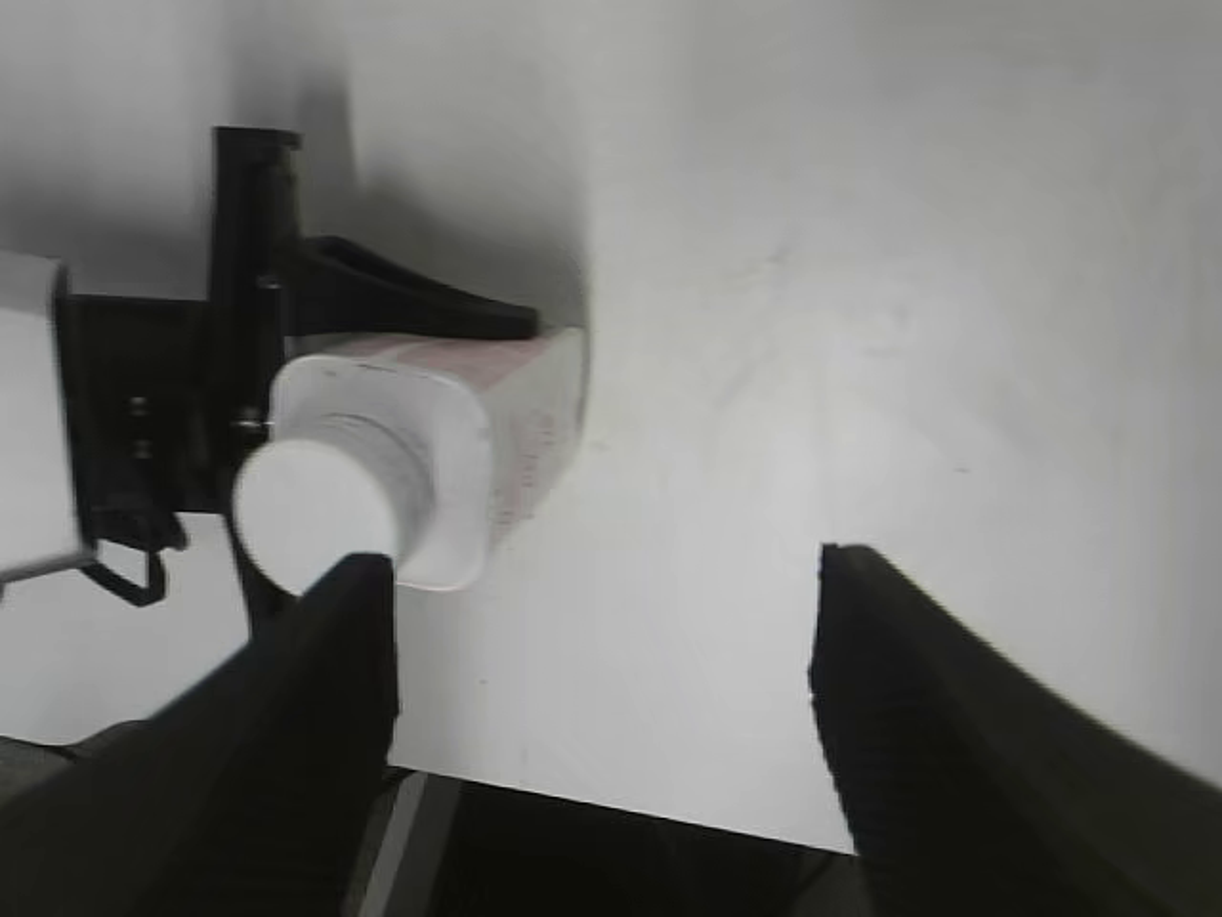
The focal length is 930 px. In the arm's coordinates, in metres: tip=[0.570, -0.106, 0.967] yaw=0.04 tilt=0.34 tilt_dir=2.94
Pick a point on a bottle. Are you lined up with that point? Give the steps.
Bottle: pixel (413, 447)
Going straight down, the gripper lands at: (793, 311)
Error right in the picture ~ -0.075 m
Error up in the picture ~ -0.015 m
Picture right, in the arm's axes = (cos(yaw), sin(yaw)) = (cos(0.04), sin(0.04)) = (0.999, 0.040)
Picture up, in the arm's axes = (-sin(yaw), cos(yaw)) = (-0.040, 0.999)
Move = error right * picture right + error up * picture up = -0.075 * (0.999, 0.040) + (-0.015) * (-0.040, 0.999) = (-0.074, -0.018) m
New position = tip + move = (0.570, -0.106) + (-0.074, -0.018) = (0.496, -0.124) m
Length of the move = sqrt((-0.074)**2 + (-0.018)**2) = 0.076 m
Lined up (within 0.02 m)? 0.076 >= 0.02, so no
